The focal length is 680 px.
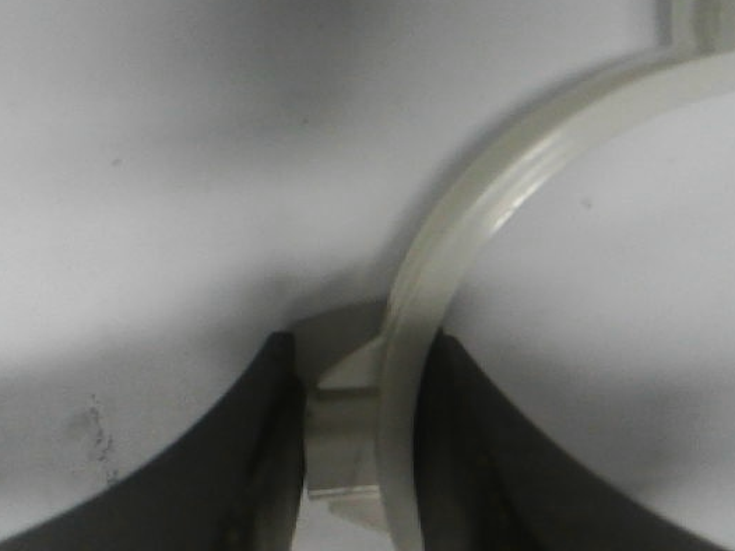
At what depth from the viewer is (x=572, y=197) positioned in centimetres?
12.3

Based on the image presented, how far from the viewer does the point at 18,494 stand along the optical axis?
12.5 cm

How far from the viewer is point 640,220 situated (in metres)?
0.13

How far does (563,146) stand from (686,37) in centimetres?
2.9

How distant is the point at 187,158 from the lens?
114 mm

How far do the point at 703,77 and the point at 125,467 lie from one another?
0.391ft

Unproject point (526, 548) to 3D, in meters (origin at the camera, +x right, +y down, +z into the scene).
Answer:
(0.015, 0.026, 0.068)

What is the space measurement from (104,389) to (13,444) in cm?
1.8

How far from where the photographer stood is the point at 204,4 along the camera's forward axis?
4.25 inches

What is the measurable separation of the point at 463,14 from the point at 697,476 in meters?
0.10

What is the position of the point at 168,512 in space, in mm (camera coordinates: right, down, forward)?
(-19, 23, 68)

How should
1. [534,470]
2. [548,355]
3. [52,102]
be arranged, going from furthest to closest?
1. [548,355]
2. [52,102]
3. [534,470]

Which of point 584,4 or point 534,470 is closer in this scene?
point 534,470

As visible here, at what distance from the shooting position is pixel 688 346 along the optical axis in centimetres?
13.4

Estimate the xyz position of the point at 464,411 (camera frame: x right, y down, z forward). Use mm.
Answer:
(13, 18, 95)

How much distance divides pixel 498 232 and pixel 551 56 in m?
0.03

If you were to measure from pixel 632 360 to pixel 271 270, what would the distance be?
7.1 centimetres

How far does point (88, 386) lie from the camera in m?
0.12

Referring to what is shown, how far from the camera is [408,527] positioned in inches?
4.93

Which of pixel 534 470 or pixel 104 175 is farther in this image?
pixel 104 175

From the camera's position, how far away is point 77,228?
0.11 m

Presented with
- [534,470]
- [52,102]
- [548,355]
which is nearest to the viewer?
[534,470]
